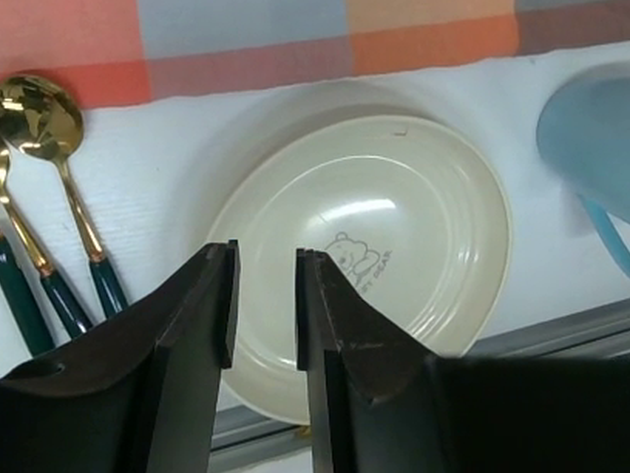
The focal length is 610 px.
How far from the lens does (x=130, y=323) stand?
0.095 meters

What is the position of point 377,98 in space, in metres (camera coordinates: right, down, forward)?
(0.034, -0.077, 0.335)

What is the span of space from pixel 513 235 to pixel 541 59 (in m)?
0.117

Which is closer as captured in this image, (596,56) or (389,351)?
(389,351)

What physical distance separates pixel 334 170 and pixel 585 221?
0.202 metres

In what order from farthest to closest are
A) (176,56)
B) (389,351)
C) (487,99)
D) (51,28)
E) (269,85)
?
1. (487,99)
2. (269,85)
3. (176,56)
4. (51,28)
5. (389,351)

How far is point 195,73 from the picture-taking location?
28.9cm

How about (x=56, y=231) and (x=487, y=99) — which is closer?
(x=56, y=231)

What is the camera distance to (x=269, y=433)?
0.414 meters

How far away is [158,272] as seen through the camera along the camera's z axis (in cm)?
33.3

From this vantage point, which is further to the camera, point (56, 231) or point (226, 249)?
point (56, 231)

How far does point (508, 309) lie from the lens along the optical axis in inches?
17.40

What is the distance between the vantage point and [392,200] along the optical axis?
1.192 feet

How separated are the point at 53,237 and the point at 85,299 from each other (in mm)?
40

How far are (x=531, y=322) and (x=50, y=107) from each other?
1.180ft

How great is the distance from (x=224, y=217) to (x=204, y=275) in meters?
0.208

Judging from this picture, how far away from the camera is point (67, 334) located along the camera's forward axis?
326 millimetres

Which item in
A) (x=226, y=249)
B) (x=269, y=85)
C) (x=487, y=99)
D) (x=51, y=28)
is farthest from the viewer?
(x=487, y=99)

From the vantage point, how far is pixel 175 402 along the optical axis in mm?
91

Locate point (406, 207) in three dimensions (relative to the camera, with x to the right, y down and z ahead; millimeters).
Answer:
(55, -18, 369)

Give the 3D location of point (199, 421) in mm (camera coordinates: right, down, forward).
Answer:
(-22, 35, 116)

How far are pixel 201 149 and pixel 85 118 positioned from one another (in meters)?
0.059

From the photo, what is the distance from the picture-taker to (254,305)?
36.0 centimetres
